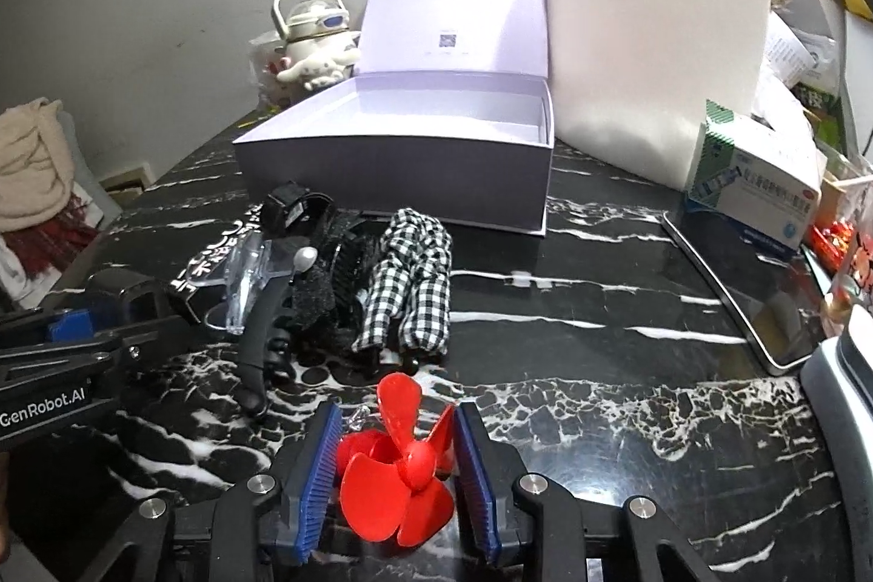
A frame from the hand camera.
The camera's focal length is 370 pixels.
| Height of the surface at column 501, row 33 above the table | 10.7cm. |
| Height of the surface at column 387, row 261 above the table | 2.6cm. |
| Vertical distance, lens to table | 12.9cm. |
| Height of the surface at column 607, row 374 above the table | 0.0cm. |
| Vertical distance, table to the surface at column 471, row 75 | 5.8cm. |
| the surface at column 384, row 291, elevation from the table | 2.3cm. |
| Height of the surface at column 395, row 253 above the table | 2.5cm. |
